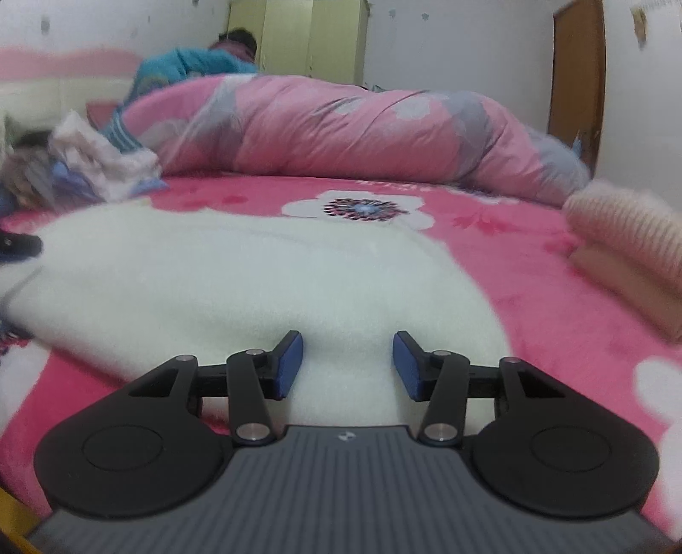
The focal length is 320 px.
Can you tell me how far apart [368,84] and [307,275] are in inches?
98.84

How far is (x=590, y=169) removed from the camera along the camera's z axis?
57.91 inches

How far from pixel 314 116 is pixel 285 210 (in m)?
0.296

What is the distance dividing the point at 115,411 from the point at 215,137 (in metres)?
0.733

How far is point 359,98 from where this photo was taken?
0.703 meters

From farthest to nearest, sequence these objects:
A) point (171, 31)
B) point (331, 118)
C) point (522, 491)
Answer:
point (171, 31), point (331, 118), point (522, 491)

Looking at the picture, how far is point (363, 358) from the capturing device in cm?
13.6

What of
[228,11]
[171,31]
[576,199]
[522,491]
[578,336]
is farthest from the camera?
[228,11]

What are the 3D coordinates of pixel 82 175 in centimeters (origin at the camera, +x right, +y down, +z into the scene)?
(-52.3, -18.0, 44.8)

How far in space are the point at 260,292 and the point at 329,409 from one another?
0.078 metres

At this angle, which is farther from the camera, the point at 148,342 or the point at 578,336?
the point at 578,336

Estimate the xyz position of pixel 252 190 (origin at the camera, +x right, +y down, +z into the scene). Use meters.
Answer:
(-0.186, -0.151, 0.601)

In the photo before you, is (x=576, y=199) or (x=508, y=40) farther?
(x=508, y=40)

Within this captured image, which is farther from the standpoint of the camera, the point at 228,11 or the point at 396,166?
the point at 228,11

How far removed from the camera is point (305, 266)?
19.4 centimetres

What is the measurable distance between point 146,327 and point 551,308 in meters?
0.327

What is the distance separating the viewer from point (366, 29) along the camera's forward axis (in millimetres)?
2041

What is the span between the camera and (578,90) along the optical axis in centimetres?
148.9

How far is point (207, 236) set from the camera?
0.775 feet

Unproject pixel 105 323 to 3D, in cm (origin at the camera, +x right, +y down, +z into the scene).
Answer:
(-13.5, 3.1, 13.8)

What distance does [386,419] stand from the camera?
0.111m

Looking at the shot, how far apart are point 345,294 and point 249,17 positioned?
2528 mm

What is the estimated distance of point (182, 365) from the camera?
81mm
